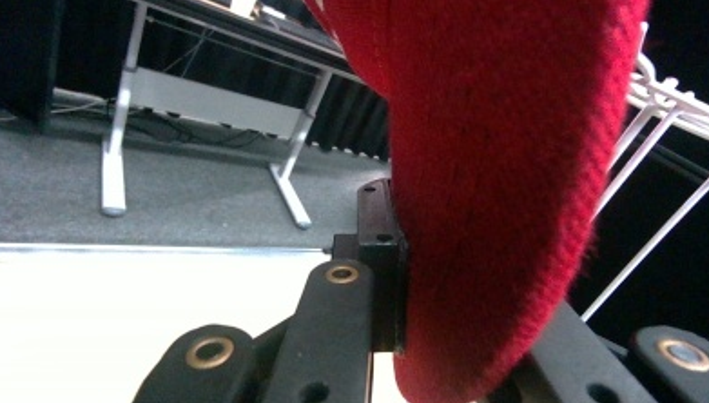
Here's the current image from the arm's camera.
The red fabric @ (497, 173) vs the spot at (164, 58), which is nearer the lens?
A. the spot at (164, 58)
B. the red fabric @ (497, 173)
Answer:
B. the red fabric @ (497, 173)
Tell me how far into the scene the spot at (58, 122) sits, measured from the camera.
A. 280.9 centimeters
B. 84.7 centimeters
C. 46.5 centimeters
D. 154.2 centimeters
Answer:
D. 154.2 centimeters
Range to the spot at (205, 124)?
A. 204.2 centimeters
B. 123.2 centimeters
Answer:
A. 204.2 centimeters
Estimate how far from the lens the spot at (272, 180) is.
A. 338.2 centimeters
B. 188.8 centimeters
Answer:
B. 188.8 centimeters
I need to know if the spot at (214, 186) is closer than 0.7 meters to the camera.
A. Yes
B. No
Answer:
B. No
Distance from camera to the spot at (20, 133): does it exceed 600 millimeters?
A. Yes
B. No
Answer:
A. Yes
